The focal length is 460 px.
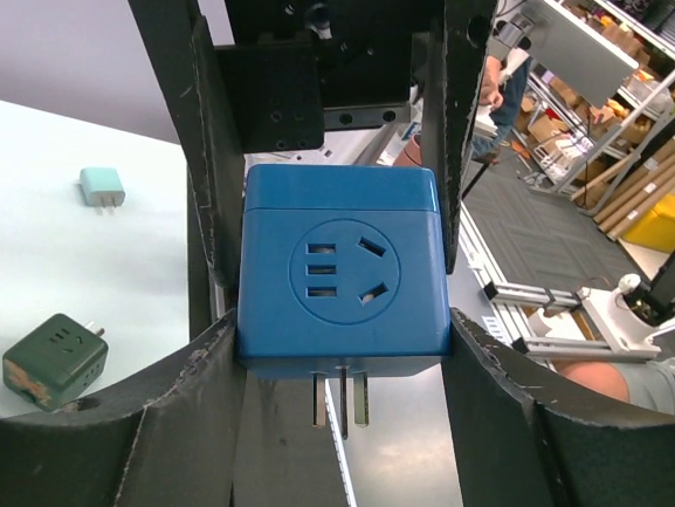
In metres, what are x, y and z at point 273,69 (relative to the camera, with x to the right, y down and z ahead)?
(-0.027, -0.076, 0.191)

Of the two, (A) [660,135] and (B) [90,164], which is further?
(A) [660,135]

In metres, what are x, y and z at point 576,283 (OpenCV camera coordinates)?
(1.512, 0.193, 2.828)

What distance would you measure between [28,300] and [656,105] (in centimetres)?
407.5

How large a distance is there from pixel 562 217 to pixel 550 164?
496mm

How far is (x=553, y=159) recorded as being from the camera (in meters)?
3.685

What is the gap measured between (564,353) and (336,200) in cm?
79.2

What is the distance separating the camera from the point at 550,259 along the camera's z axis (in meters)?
2.900

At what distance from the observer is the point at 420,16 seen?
176 millimetres

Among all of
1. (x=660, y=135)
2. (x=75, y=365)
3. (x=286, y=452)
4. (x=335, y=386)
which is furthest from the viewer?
(x=660, y=135)

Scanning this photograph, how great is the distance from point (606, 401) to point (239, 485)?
0.431 m

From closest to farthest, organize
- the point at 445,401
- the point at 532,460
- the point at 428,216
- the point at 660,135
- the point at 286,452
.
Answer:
the point at 532,460
the point at 428,216
the point at 286,452
the point at 445,401
the point at 660,135

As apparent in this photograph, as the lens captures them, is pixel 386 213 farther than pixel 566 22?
No

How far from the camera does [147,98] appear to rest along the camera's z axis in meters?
0.720

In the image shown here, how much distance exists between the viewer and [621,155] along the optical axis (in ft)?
11.579

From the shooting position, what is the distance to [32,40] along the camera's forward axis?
0.624 m

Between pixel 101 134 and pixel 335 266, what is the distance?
663 millimetres

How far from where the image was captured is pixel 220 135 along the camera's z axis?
179 millimetres

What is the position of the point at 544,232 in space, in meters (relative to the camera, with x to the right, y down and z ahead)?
(1.454, -0.147, 3.154)

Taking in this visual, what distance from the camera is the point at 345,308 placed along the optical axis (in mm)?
130

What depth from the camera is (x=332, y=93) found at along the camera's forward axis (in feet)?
0.673

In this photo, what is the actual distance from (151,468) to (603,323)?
0.986 meters

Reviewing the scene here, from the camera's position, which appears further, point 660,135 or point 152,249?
point 660,135
